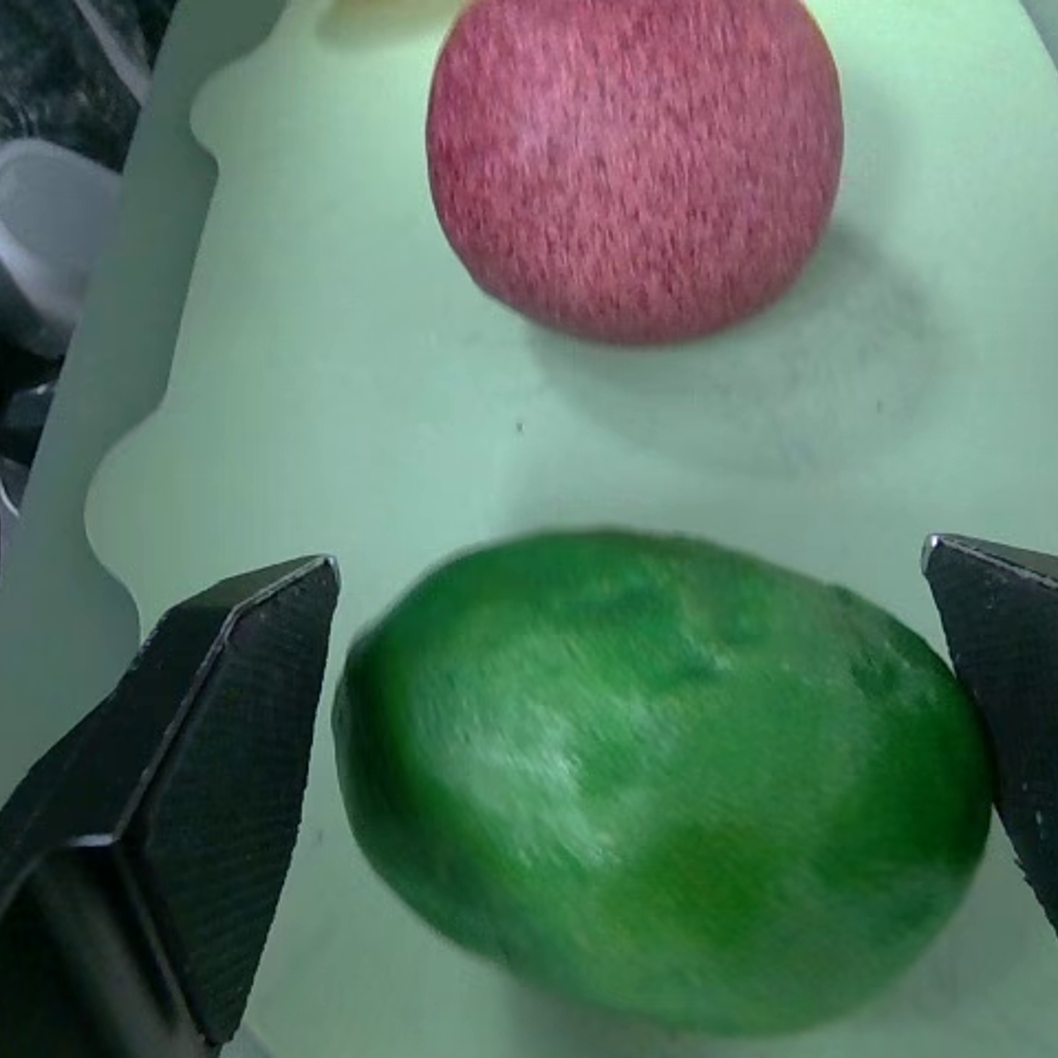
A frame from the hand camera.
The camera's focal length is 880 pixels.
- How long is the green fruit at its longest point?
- Roughly 2.4 inches at its longest.
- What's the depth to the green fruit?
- Roughly 2.8 inches from the viewpoint.
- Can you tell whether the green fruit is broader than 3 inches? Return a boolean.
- False
